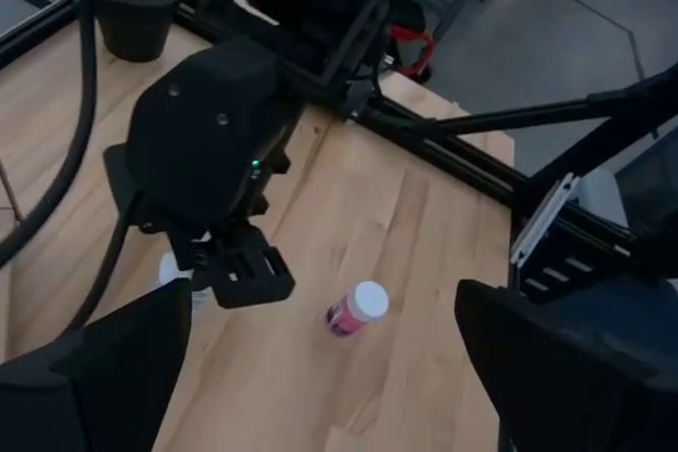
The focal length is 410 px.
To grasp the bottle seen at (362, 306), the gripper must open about 34mm.
